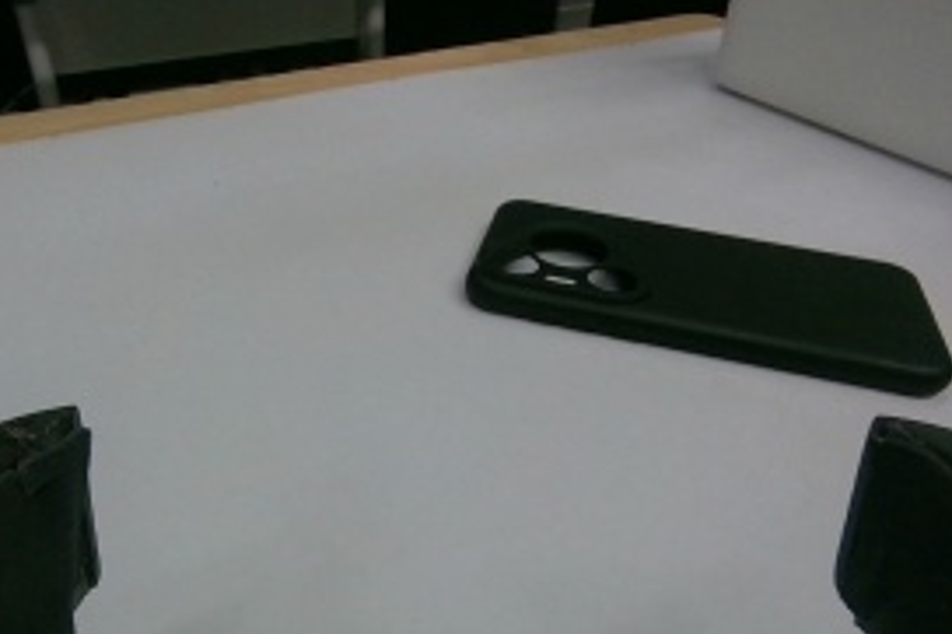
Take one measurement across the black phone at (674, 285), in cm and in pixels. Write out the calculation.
Actual size ≈ 16.3 cm
Edges: (479, 247), (943, 338)
Size in pixels = √((943 - 479)² + (338 - 247)²) = 473 px
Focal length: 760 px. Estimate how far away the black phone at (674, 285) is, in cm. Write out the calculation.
Depth = focal length · actual size / size in pixels = 760 · 16.3 / 473 = 26.2 cm
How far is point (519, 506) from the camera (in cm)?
20.5
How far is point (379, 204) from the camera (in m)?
0.336
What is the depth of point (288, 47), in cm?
178.9
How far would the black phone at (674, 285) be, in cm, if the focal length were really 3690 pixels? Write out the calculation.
Depth = focal length · actual size / size in pixels = 3690 · 16.3 / 473 = 127.2 cm
